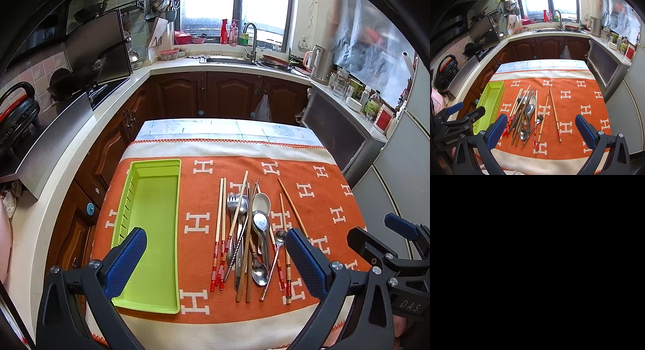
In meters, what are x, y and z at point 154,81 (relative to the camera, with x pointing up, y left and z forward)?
(0.629, 0.372, 0.845)

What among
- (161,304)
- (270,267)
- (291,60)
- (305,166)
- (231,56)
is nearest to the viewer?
(161,304)

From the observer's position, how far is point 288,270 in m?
0.251

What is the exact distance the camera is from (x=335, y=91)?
720 mm

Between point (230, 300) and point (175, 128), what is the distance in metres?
0.502

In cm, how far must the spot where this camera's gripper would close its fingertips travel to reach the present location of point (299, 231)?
6.7

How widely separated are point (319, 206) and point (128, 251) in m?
0.406

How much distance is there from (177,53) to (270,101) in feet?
2.637

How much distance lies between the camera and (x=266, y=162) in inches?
16.86

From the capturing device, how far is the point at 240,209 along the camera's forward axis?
31.7cm

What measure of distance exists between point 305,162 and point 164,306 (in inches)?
19.61

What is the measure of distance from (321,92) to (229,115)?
665mm

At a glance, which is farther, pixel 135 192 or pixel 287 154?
pixel 287 154

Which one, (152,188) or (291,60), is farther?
(291,60)

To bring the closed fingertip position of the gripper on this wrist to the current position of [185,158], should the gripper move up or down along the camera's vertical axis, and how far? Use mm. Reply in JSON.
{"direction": "up", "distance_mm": 97}

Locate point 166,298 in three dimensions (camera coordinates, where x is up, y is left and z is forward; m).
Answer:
(-0.190, 0.078, 0.218)

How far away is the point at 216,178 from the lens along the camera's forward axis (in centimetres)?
38.5

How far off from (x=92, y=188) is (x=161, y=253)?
1.057ft

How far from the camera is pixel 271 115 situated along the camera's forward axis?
108.9 centimetres

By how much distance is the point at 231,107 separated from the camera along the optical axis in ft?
3.419

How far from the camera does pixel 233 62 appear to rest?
0.937 meters

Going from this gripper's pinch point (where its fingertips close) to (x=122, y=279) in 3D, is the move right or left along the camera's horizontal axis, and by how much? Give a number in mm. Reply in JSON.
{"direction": "left", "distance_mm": 52}

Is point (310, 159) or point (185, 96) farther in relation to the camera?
point (185, 96)

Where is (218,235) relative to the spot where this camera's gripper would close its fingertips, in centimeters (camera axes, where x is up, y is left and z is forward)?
(-6.3, -0.8, 16.4)

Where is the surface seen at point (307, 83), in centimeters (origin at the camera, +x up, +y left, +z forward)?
(69.1, -64.9, 86.7)

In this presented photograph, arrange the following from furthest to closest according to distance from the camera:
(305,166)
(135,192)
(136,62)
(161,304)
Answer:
(136,62) → (305,166) → (135,192) → (161,304)

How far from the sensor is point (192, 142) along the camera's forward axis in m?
0.466
